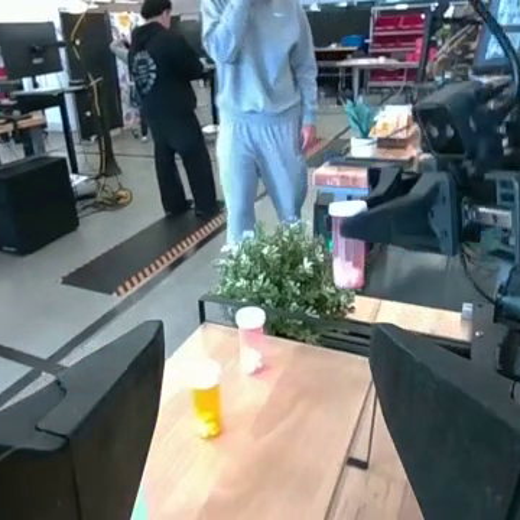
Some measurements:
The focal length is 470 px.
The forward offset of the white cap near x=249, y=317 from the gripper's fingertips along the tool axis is 29.6 cm.
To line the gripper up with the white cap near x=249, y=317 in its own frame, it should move 0.3 cm to the right and 14.0 cm down.
